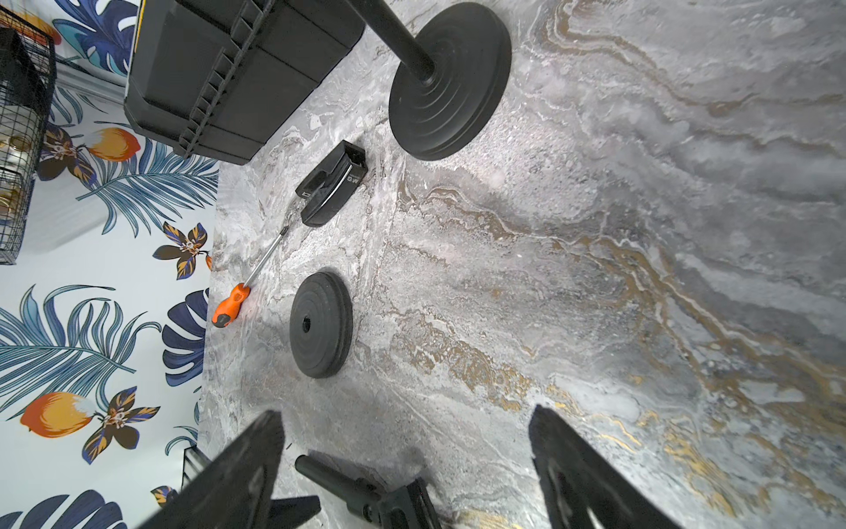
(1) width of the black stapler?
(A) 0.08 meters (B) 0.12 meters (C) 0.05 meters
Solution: C
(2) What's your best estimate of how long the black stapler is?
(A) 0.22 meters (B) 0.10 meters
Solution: B
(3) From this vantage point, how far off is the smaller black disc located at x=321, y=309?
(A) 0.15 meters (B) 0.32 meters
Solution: B
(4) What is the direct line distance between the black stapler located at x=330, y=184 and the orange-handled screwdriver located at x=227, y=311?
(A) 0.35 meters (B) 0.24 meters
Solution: A
